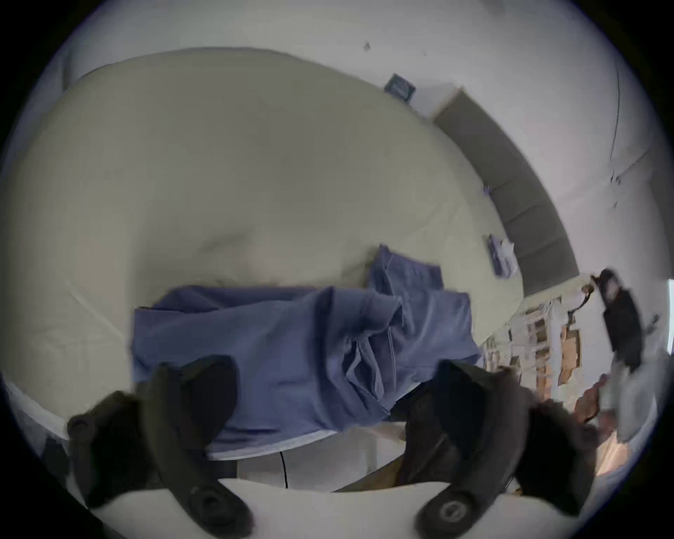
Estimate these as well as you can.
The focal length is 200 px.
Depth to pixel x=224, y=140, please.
around 20.9 cm
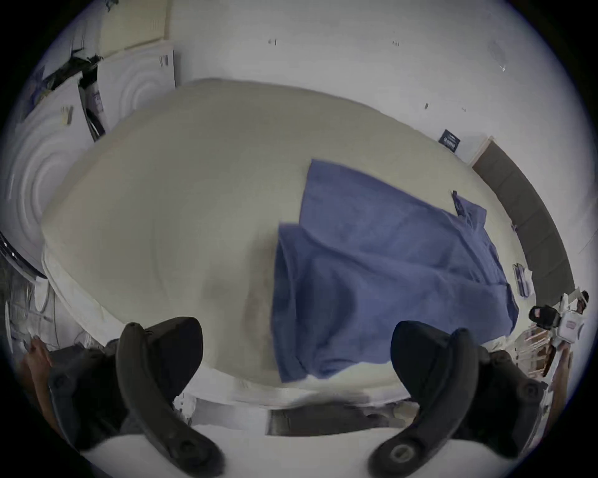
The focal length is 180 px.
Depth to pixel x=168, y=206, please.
around 20.8 cm
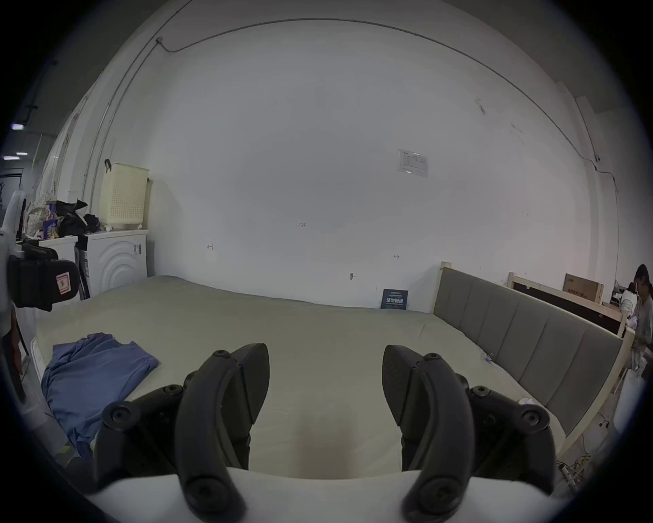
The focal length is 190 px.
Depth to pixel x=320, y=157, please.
around 108.9 cm
